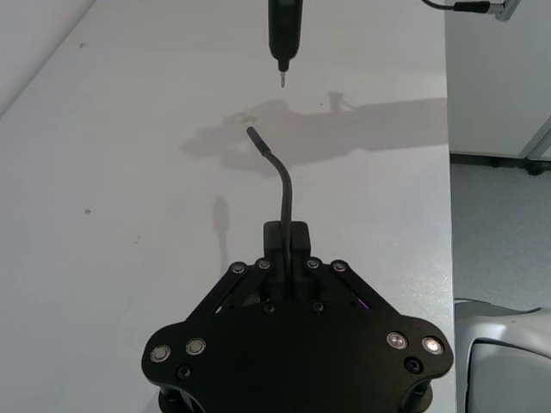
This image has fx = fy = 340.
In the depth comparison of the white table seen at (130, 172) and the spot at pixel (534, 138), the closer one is the white table seen at (130, 172).
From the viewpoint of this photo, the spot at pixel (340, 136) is 427 millimeters away.
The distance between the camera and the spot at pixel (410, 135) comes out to 418 millimeters.
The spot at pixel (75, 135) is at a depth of 442 millimeters.
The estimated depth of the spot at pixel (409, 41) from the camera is 508 millimeters.
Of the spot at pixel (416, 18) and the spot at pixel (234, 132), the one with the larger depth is the spot at pixel (416, 18).
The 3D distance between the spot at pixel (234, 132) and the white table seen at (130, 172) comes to 136 millimeters.
